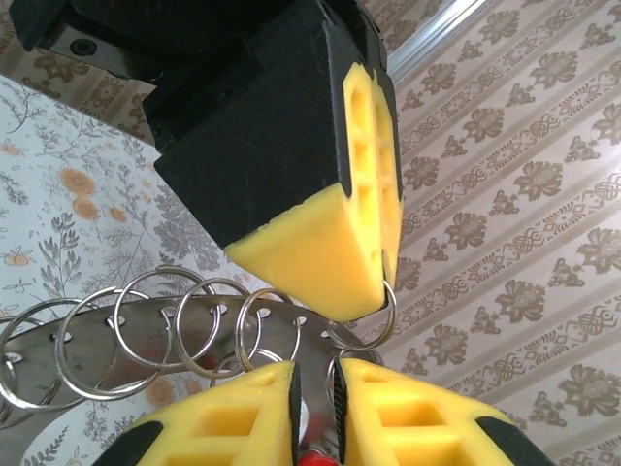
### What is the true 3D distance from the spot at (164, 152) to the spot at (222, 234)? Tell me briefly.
Best guess: 2.9cm.

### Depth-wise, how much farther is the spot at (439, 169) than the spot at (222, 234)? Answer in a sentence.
Depth difference is 61.3cm.

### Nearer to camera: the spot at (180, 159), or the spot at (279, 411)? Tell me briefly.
The spot at (279, 411), I think.

